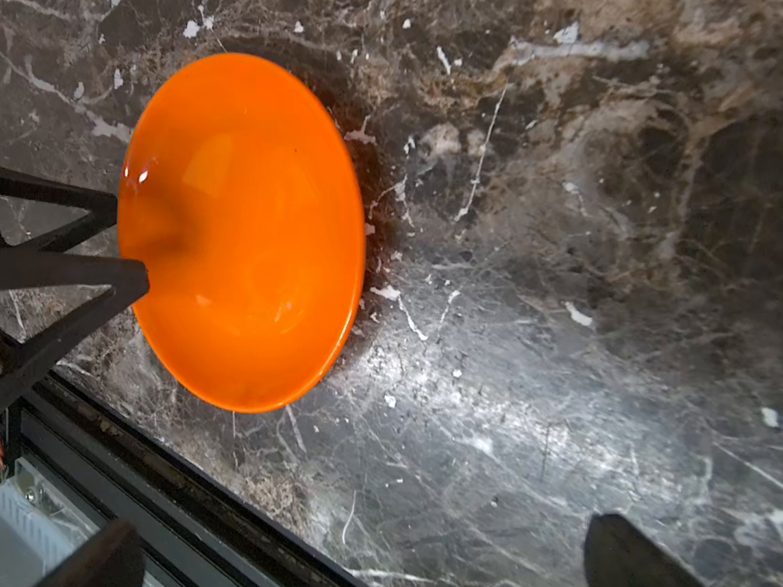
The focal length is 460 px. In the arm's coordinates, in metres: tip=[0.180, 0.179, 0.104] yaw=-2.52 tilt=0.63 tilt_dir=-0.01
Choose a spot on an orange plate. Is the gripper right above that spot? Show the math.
Orange plate: at (255, 227)
Going straight down, the gripper lands at: (486, 396)
Offset right in the image ≈ -0.111 m
Offset up in the image ≈ 0.060 m
Image right, in the arm's axes = (cos(yaw), sin(yaw)) = (cos(-2.52), sin(-2.52)) = (-0.813, -0.582)
Image up, in the arm's axes = (-sin(yaw), cos(yaw)) = (0.582, -0.813)
Move = offset right × image right + offset up × image up = -0.111 × (-0.813, -0.582) + 0.060 × (0.582, -0.813) = (0.125, 0.016) m
Target = tip + move = (0.180, 0.179) + (0.125, 0.016) = (0.305, 0.195) m
Length of the move = √(0.125² + 0.016²) = 0.126 m
Lined up (within 0.02 m)? 0.126 ≥ 0.02, so no
